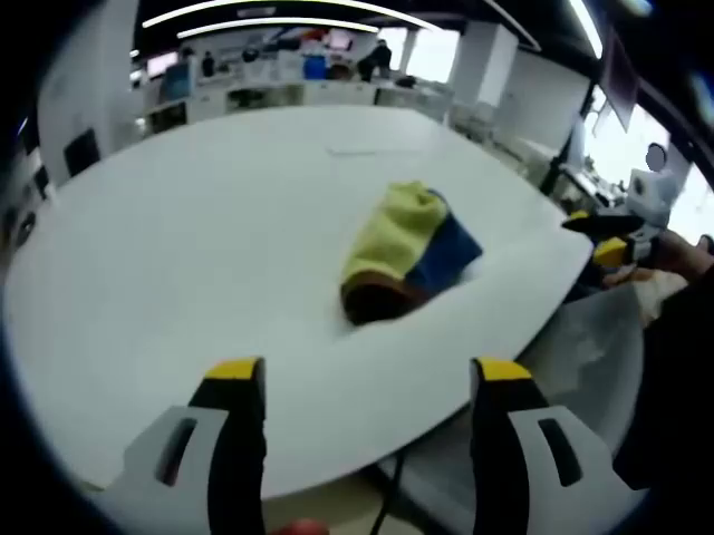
(1) What distance separates the point at column 338, row 94 from the camera, in centimetres?
Solution: Roughly 198 centimetres.
(2) what is distance of the point at column 478, row 255 to the camera
In centimetres, please.
Solution: About 35 centimetres from the camera.
(3) Give me the depth of the point at column 482, row 338. In centimetres, please.
Solution: Looks like 28 centimetres.
(4) From where this photo was taken, how far away is the point at column 527, row 251, in centimetres?
Solution: About 43 centimetres.
(5) The point at column 256, row 137 farther than the point at column 314, row 356 by, in centimetres?
Solution: Roughly 36 centimetres.
(6) I'm checking: the point at column 473, row 339 further than 40 centimetres from the camera? Return a boolean.
Solution: False
(7) Based on this photo, what's the distance between the point at column 256, row 137 and the point at column 527, row 251, in centimetres?
Solution: ~78 centimetres
